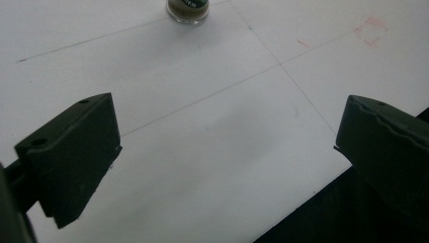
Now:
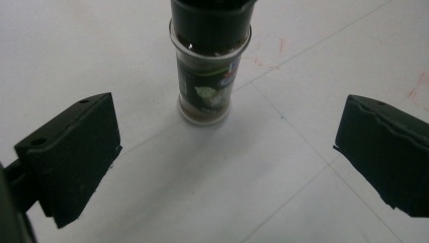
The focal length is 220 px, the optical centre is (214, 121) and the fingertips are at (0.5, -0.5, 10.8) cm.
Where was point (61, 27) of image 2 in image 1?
out of view
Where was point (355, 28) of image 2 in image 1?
out of view
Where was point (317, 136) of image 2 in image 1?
[275, 44]
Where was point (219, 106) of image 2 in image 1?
[197, 0]
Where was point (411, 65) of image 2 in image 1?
[363, 10]
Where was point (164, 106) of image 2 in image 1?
[154, 6]
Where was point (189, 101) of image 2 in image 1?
out of view
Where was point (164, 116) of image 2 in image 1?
[154, 12]
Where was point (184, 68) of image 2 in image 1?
out of view
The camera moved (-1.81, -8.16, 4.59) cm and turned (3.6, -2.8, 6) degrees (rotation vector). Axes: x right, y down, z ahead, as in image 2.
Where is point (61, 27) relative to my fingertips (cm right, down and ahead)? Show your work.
Same point in image 1: out of view, so can't triangulate
Depth ≈ 20.9 cm
Right of the camera ≈ -14.7 cm
Down from the camera ≈ -9.0 cm
Offset = (right, down, depth) - fingertips = (-14.7, -9.0, 20.9) - (0.5, -0.5, 10.8) = (-15.2, -8.5, 10.1) cm
Would the fingertips close on that exact spot? no
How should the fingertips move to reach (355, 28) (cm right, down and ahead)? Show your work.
Same point in image 1: out of view, so can't triangulate
Depth ≈ 24.1 cm
Right of the camera ≈ 15.6 cm
Down from the camera ≈ -10.3 cm
Offset = (right, down, depth) - fingertips = (15.6, -10.3, 24.1) - (0.5, -0.5, 10.8) = (15.1, -9.8, 13.3) cm
Would the fingertips close on that exact spot? no
